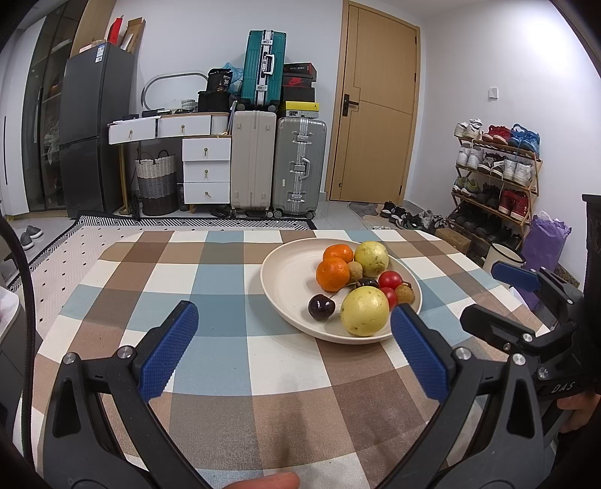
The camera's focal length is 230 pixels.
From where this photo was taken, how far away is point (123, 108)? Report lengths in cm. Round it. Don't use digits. One hundred sixty-eight centimetres.
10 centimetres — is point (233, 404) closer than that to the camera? No.
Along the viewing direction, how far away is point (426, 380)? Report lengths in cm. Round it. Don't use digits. Seven centimetres.
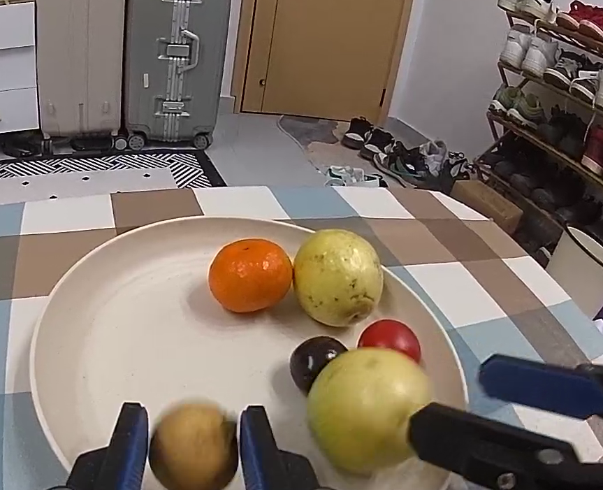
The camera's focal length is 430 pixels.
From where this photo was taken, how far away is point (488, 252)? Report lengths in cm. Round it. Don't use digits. Forty-six centimetres.
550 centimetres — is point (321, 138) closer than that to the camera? Yes.
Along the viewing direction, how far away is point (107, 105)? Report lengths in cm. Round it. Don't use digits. One hundred eighty-five centimetres.
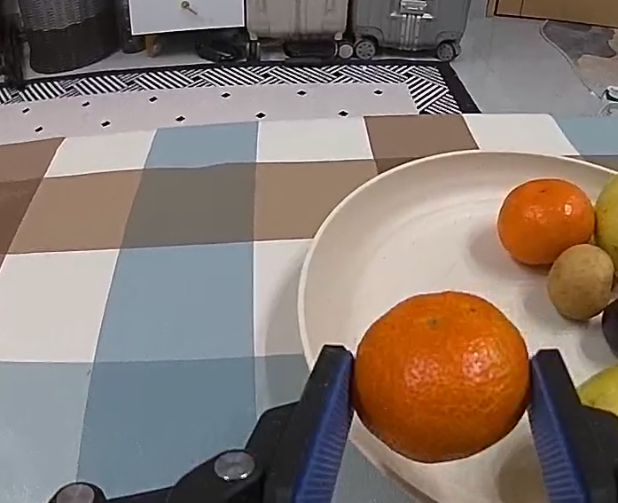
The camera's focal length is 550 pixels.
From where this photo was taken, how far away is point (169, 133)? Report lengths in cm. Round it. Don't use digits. Thirty-nine centimetres.
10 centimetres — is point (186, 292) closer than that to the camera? No.
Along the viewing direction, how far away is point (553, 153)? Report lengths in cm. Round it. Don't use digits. Thirty-seven centimetres.
